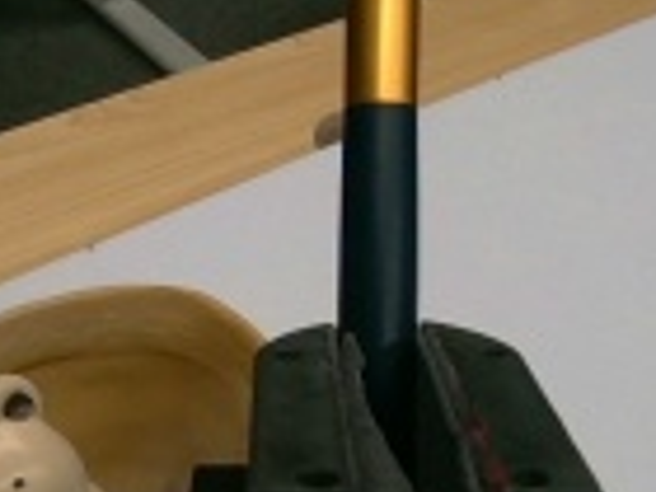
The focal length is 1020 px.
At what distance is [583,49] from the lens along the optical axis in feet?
1.580

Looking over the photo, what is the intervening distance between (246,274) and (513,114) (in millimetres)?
152

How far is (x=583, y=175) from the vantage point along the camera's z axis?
16.06 inches

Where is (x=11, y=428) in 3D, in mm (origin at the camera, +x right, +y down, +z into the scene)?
(-50, 29, 157)

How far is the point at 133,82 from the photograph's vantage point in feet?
5.520

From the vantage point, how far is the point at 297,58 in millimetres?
490

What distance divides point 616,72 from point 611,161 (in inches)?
2.70

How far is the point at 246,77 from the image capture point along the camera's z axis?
18.67 inches

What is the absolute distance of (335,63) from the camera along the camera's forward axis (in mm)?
490

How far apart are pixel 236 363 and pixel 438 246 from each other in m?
0.160

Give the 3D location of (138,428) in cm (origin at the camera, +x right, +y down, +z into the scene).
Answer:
(-4.5, 4.4, 23.8)

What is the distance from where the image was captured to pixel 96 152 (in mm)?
422

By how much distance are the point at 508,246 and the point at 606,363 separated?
0.059 metres

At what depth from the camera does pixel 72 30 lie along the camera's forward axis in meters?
1.786

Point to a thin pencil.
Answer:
(377, 86)
